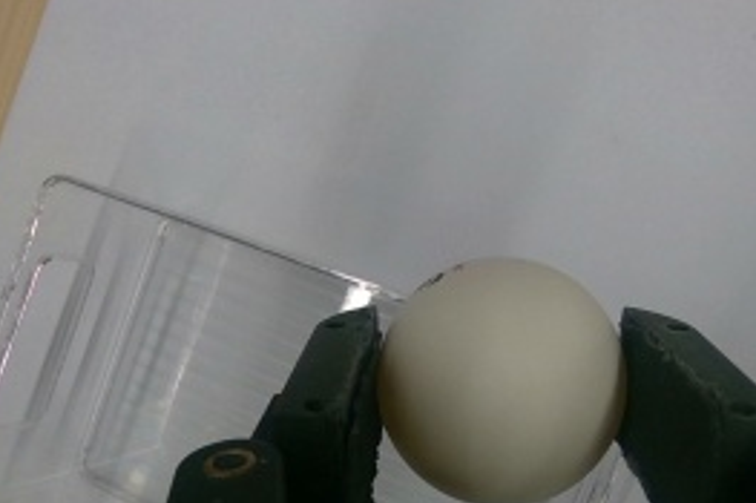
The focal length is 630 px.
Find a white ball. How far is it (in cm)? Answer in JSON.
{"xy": [501, 354], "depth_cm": 7.8}
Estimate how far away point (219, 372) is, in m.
0.327
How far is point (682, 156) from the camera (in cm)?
28.2
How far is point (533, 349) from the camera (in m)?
0.079
